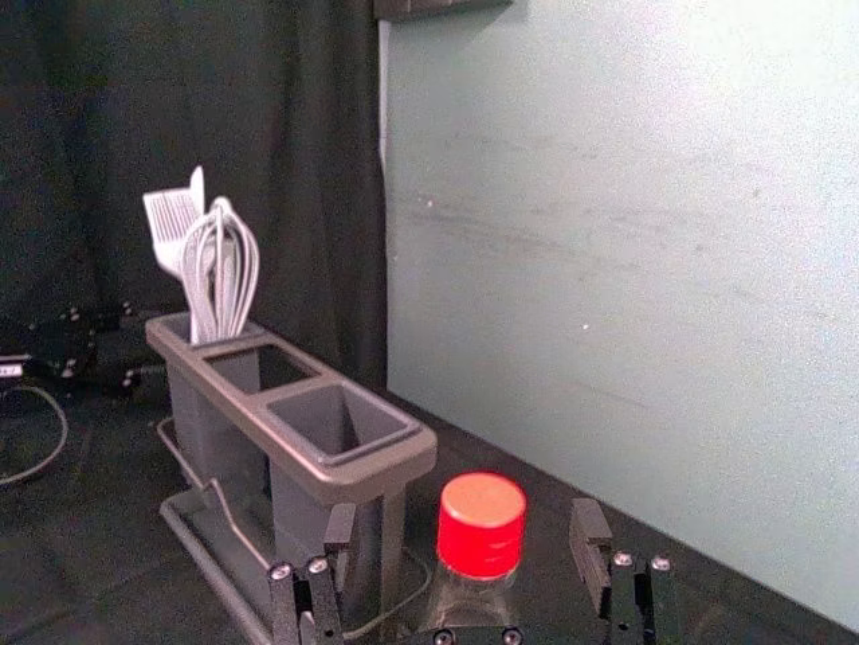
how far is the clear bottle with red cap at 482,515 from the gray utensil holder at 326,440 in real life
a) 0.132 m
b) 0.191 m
a
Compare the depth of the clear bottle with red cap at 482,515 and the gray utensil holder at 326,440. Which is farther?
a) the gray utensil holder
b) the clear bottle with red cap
a
